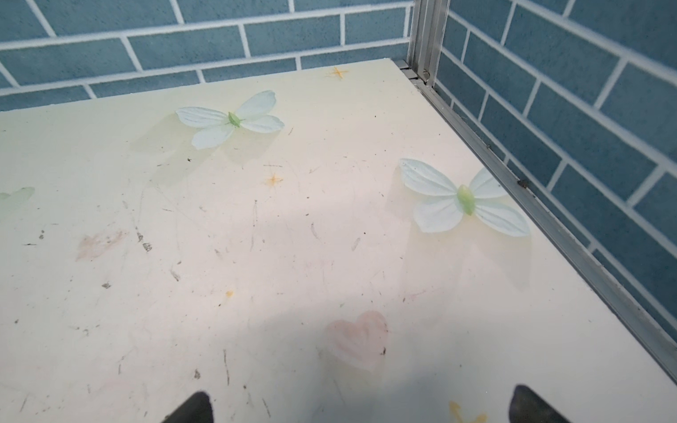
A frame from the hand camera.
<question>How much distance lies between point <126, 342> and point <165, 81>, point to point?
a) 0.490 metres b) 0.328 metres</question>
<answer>b)</answer>
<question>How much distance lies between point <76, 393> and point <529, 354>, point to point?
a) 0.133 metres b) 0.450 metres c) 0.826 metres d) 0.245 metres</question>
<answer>d)</answer>
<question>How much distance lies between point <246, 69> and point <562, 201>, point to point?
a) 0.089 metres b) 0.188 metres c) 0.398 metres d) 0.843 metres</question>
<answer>c)</answer>
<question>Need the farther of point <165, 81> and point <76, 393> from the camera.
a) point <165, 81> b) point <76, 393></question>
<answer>a)</answer>
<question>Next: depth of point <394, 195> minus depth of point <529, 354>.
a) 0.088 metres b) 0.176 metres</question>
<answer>a)</answer>
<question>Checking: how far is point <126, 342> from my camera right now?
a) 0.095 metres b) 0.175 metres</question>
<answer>b)</answer>
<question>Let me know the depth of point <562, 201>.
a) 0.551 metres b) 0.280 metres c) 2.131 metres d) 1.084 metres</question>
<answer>b)</answer>
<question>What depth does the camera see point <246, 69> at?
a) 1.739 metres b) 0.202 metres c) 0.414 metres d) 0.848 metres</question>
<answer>c)</answer>
